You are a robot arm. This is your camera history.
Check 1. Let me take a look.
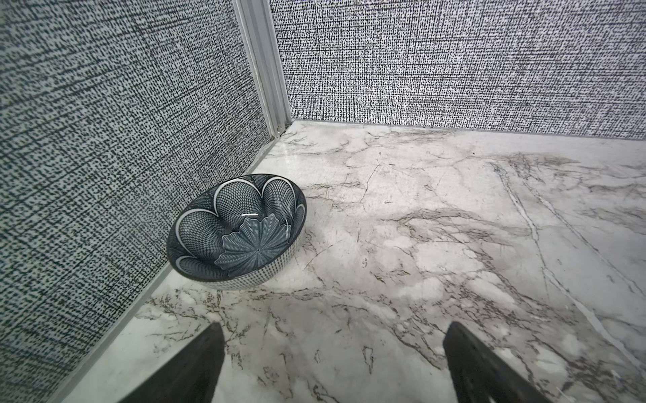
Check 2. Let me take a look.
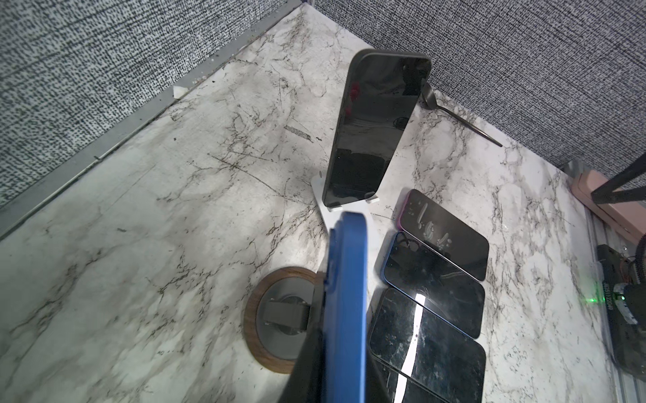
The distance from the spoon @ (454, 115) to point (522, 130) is 23 cm.
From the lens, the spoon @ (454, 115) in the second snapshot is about 45 cm away.
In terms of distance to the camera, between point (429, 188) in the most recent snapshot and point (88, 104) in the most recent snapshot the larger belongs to point (429, 188) in the most recent snapshot.
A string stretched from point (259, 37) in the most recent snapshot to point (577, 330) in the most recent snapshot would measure 67 cm.
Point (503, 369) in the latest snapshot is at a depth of 28 cm.
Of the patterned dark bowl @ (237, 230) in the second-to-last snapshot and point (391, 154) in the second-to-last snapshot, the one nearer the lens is the patterned dark bowl @ (237, 230) in the second-to-last snapshot.
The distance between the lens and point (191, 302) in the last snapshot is 22 cm.
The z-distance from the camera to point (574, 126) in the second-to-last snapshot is 36 cm.
